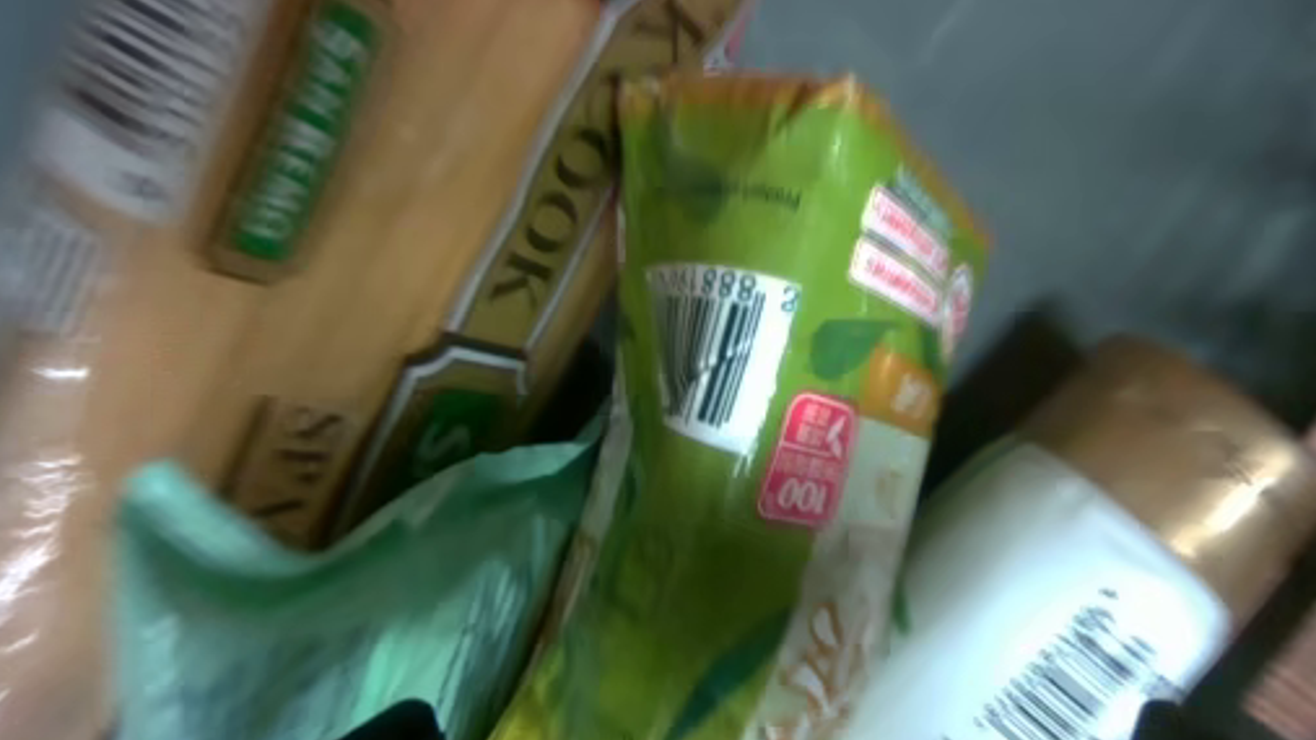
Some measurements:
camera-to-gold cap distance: 13.7 centimeters
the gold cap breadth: 2.7 centimeters
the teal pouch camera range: 9.8 centimeters
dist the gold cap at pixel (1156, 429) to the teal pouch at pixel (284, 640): 12.9 centimeters
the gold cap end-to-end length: 4.6 centimeters
